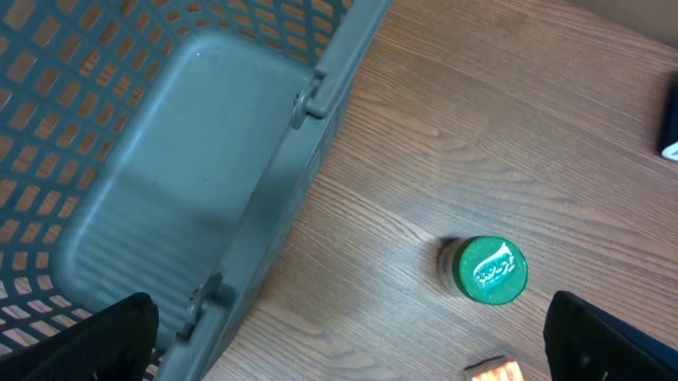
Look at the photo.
> Point (488, 185): less than 30 cm from camera? Answer in JSON.
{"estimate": false}
> Is point (195, 23) in excess of 70 cm from the lens? Answer in JSON.
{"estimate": false}
> How much farther than point (29, 243) is point (511, 31) from the camera, in centimeters? A rough figure will do. Answer in JSON.
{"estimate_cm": 10}
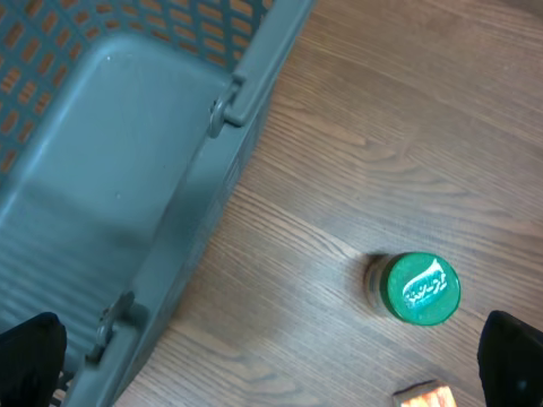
> Point (389, 62): less than 20 cm from camera? Answer in JSON.
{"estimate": false}
> Is point (210, 40) in excess of 16 cm from the lens? Answer in JSON.
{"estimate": true}
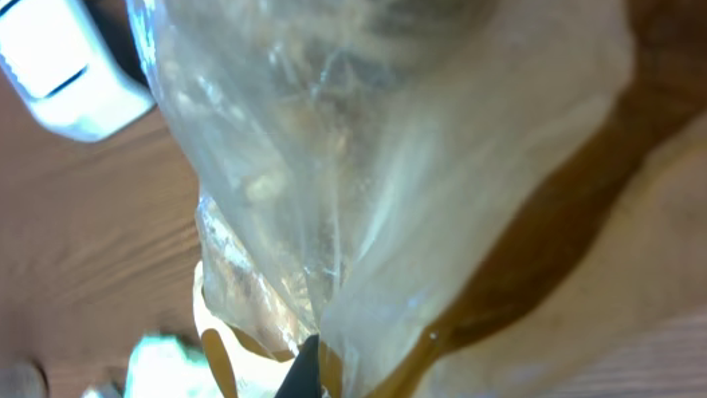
> Point (605, 257): less than 20 cm from camera? Answer in JSON.
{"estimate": false}
> Is point (16, 122) in excess of 30 cm from the lens? Answer in JSON.
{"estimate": true}
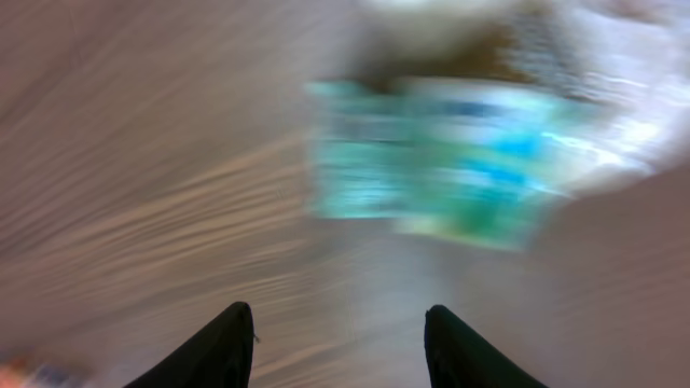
> Point (320, 184): less than 30 cm from camera? Answer in JSON.
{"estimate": true}
> Is point (474, 95) in excess of 9 cm from the lens? Answer in JSON.
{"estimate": true}
